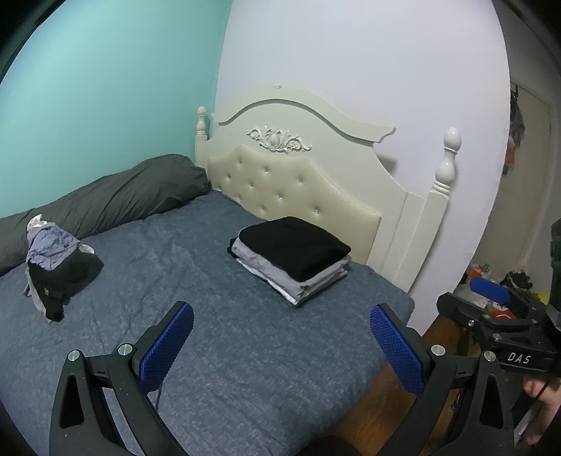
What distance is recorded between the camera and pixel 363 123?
0.615 meters

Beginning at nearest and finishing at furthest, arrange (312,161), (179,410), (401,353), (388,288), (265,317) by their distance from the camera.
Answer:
(401,353) → (179,410) → (265,317) → (388,288) → (312,161)

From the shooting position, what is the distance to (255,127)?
37.36 inches

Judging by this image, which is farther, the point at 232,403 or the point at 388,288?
the point at 388,288

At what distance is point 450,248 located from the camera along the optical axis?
0.615m

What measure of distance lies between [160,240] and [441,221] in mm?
1135

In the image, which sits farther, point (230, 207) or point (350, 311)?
point (230, 207)

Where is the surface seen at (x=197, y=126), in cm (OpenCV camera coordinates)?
(-56.4, -75.4, 126.1)

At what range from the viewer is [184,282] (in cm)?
67.7

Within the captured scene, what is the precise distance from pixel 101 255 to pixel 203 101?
1.159m

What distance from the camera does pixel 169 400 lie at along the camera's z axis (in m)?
0.330

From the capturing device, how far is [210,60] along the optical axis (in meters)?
1.069

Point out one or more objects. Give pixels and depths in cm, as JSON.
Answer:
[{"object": "blue bed", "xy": [196, 281], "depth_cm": 69.1}, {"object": "cream tufted headboard", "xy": [305, 182], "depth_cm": 85.7}, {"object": "dark grey rolled duvet", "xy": [112, 200], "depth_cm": 83.9}]

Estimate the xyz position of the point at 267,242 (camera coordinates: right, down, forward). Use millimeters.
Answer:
(-40, 17, 688)

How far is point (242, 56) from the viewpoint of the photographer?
0.975 meters

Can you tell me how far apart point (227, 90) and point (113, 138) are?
2.564 feet

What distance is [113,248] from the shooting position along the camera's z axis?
748 mm

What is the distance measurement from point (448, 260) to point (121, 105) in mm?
1798
